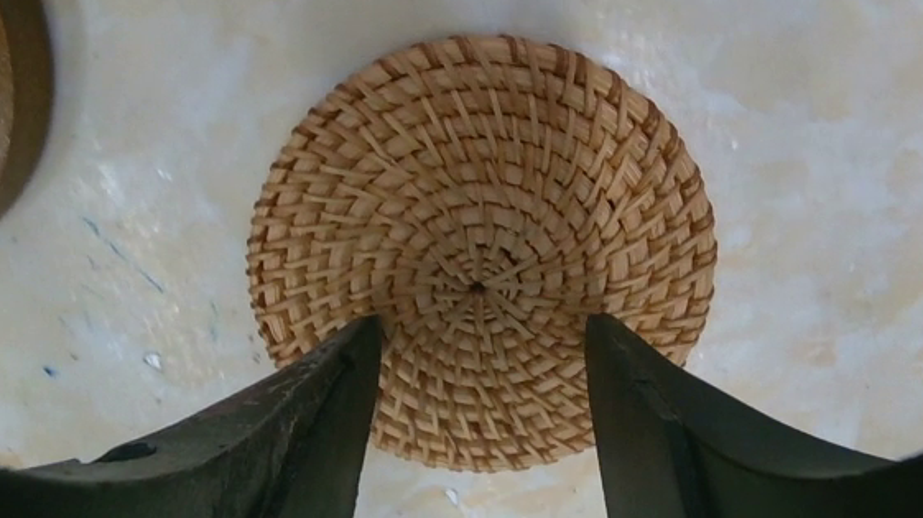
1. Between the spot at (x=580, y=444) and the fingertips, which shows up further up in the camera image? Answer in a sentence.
In the camera image, the fingertips appear further up.
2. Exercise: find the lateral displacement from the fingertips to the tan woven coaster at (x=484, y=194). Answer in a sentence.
It's 0.001 m to the right.
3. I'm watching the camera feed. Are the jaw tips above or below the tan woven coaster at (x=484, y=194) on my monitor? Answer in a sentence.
In the photo, the jaw tips are below the tan woven coaster at (x=484, y=194).
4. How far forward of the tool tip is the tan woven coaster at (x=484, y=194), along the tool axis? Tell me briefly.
Still 0.017 m.
